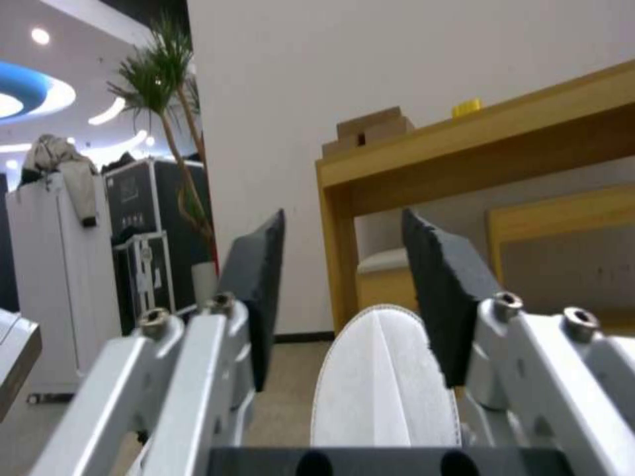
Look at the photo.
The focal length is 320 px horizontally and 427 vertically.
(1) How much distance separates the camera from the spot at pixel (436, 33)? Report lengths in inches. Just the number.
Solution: 66.0
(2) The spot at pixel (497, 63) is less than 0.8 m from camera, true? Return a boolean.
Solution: false
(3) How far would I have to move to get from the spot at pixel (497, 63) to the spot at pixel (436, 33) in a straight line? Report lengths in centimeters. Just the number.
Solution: 32.2
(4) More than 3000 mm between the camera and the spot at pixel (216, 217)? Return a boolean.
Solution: false
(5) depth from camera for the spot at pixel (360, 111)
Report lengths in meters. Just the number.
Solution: 1.862
